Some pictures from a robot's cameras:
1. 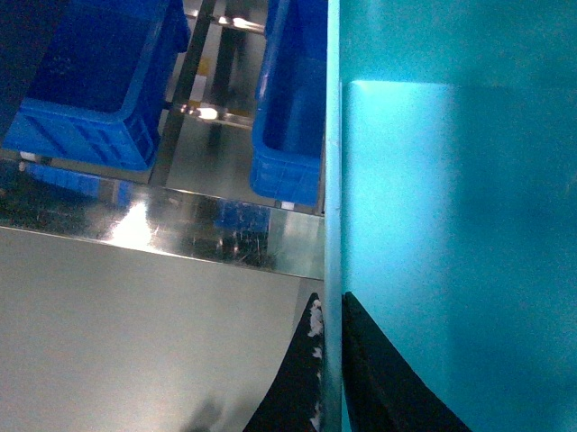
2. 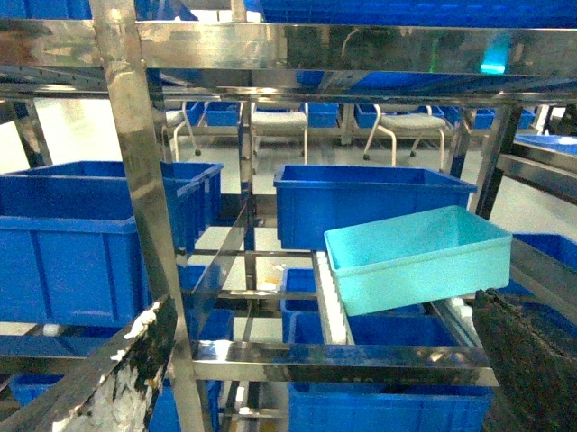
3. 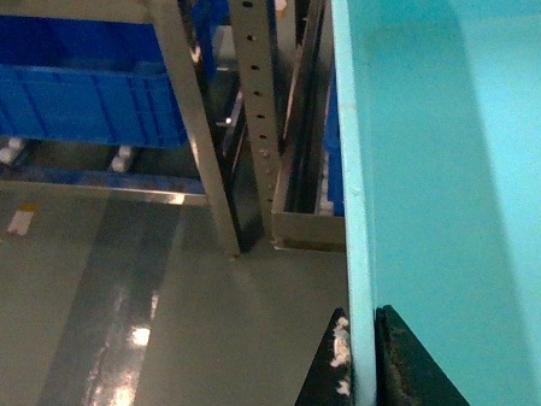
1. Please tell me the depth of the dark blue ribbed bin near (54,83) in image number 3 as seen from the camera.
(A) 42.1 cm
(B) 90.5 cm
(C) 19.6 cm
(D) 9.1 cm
(B)
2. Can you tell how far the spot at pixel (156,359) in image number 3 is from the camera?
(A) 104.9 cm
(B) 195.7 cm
(A)
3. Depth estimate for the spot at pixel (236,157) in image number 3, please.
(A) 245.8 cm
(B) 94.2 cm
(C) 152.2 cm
(B)
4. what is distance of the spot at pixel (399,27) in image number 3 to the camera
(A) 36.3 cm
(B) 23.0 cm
(B)
